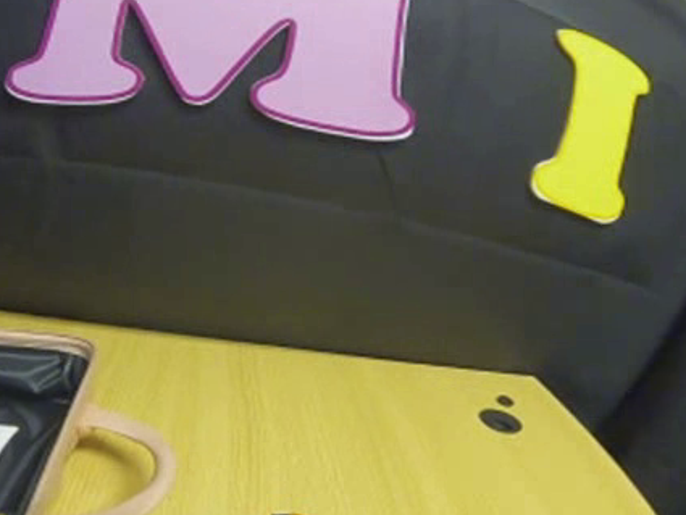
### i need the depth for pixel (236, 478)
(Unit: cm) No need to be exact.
33 centimetres or so.

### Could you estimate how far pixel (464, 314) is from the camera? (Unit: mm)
It's about 622 millimetres away.

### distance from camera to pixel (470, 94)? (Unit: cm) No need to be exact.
Somewhere near 49 centimetres.

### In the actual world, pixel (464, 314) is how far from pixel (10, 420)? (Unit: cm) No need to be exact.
~54 centimetres

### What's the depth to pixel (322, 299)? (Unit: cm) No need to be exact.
Around 56 centimetres.

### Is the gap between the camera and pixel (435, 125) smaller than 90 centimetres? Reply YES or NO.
YES

